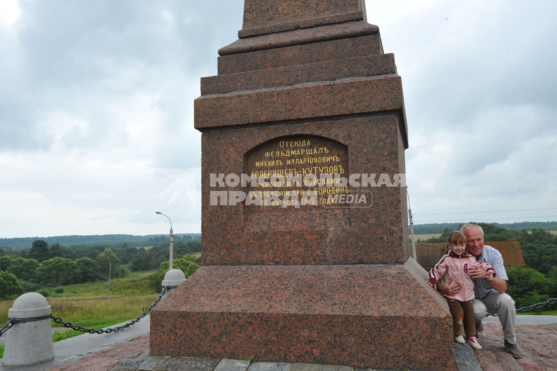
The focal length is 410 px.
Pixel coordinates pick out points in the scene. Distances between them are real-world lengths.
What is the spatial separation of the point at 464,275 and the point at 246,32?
3591mm

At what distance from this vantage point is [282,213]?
4185mm

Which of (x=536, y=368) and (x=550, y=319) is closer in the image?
(x=536, y=368)

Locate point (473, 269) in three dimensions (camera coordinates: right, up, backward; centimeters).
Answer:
(174, -75, -367)

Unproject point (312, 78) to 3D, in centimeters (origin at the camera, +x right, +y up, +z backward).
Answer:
(35, 110, -427)

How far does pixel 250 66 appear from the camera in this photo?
15.2 feet

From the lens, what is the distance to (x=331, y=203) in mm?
4084

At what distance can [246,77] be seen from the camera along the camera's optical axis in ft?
14.6

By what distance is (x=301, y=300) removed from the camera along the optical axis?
138 inches

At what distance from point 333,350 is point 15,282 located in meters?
56.7

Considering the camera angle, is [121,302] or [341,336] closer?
[341,336]

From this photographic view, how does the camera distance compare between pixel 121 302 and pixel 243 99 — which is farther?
pixel 121 302

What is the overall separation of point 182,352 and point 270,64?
304 cm

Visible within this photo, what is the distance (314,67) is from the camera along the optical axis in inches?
168

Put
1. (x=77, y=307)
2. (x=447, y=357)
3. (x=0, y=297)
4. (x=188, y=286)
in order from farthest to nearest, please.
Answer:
(x=0, y=297)
(x=77, y=307)
(x=188, y=286)
(x=447, y=357)

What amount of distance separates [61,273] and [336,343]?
70.5m

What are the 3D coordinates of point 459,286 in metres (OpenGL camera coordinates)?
(1.60, -0.89, -3.65)

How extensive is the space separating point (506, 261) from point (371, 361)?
115 ft

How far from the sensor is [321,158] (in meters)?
4.19

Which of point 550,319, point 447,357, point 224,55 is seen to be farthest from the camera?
point 550,319

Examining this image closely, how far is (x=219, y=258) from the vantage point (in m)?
4.20

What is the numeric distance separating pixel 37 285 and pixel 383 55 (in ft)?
227

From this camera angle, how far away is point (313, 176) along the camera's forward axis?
4196mm
